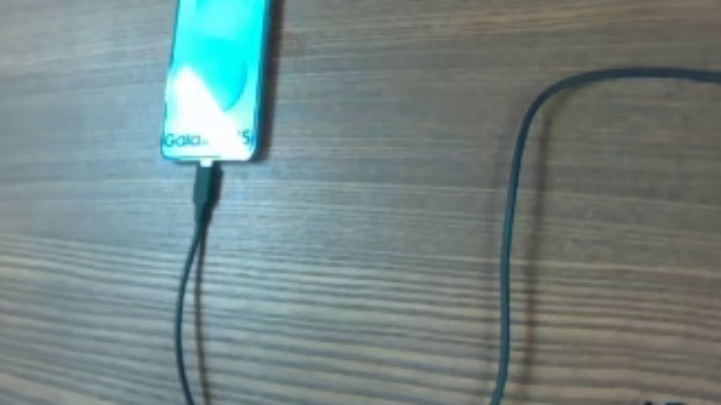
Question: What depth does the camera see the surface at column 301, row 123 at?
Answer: About 16.4 in from the camera.

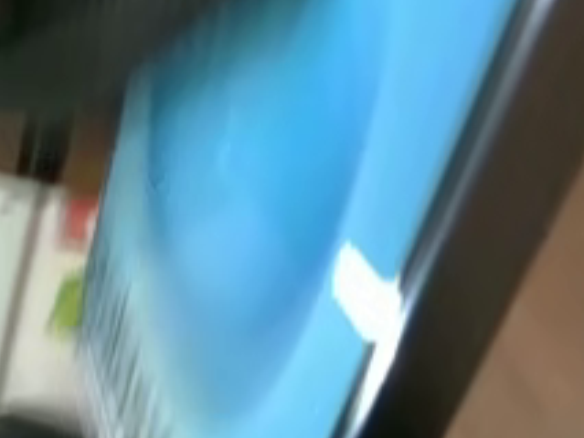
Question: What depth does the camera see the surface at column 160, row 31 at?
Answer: About 3.5 in from the camera.

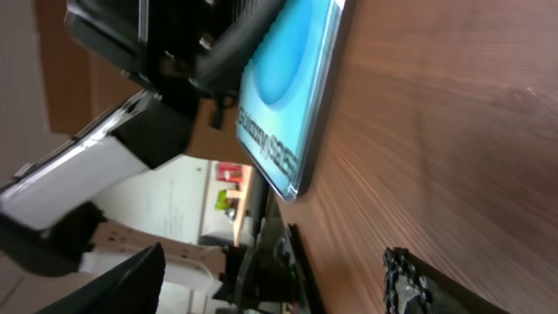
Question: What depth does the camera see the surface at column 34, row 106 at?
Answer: About 78.9 in from the camera.

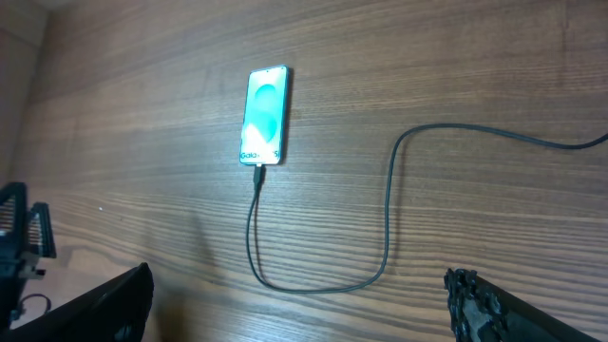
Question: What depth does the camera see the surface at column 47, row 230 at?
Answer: About 16.3 in from the camera.

